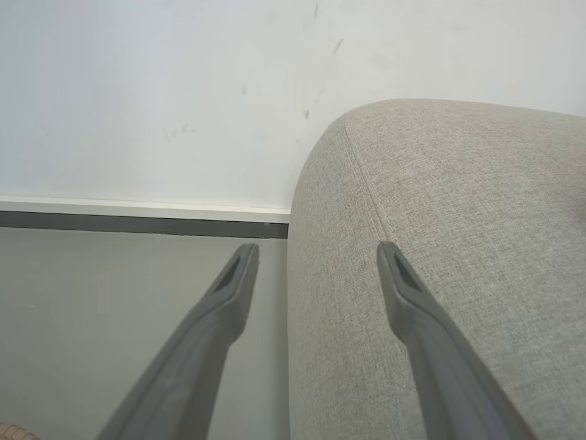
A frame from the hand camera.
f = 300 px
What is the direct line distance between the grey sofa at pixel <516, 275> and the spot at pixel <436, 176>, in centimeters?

Approximately 7.6 centimeters.

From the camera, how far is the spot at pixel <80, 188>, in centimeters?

It's 53.8 centimeters away.

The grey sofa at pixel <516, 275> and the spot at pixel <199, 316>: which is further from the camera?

It's the grey sofa at pixel <516, 275>.

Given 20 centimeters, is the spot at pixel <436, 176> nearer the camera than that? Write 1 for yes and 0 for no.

1

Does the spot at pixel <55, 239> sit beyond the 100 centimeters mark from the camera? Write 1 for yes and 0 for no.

0

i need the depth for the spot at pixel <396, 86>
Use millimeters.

Depth: 417 millimeters.

